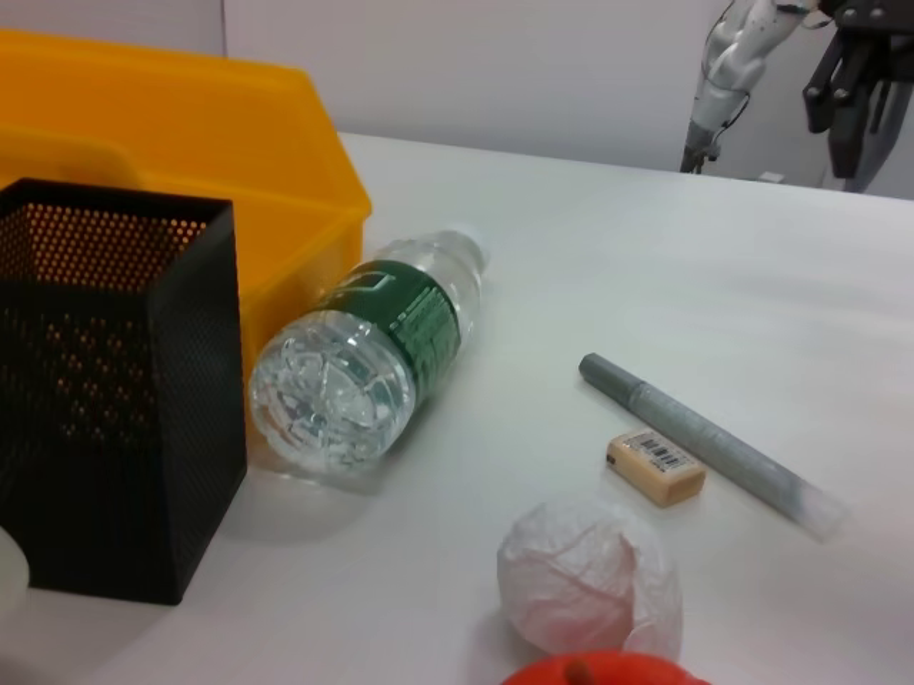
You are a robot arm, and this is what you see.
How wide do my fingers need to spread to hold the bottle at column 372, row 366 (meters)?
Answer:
Somewhere near 0.060 meters.
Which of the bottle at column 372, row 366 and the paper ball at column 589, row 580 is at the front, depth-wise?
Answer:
That would be the paper ball.
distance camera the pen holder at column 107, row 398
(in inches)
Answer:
The camera is 9.4 inches from the pen holder at column 107, row 398.
